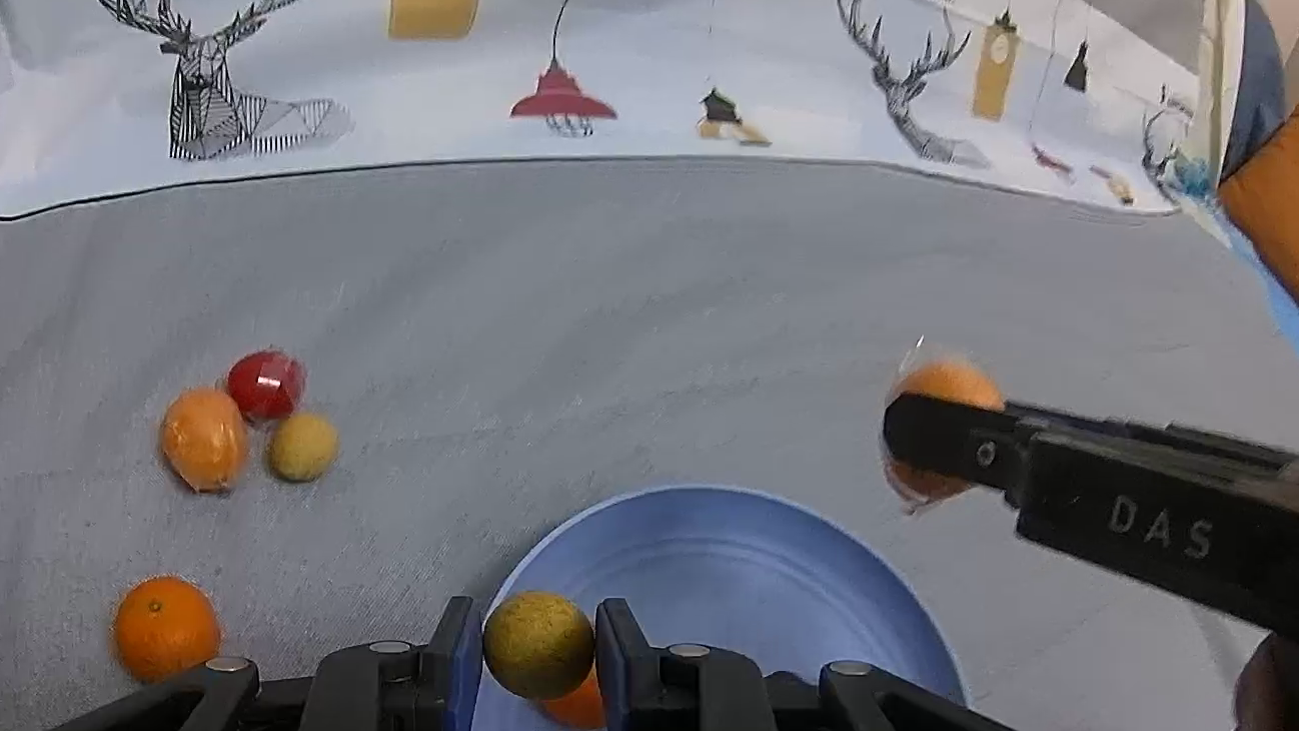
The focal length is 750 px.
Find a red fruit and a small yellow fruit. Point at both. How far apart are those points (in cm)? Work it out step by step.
Red fruit: pixel (266, 383), depth ≈ 29.5 cm
Small yellow fruit: pixel (539, 644), depth ≈ 14.0 cm
Offset in the image plane ≈ 13.1 cm
Depth offset = 29.5 - 14.0 = 15.5 cm
Total distance = √(offset in the image plane² + depth offset²) = √(13.1² + 15.5²) = 20.3 cm
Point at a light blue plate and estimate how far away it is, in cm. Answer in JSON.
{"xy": [762, 577], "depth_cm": 29.8}
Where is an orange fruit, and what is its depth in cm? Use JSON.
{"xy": [166, 631], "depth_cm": 21.8}
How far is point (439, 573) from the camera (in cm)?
28.3
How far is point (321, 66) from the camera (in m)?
0.447
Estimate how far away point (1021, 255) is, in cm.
53.6
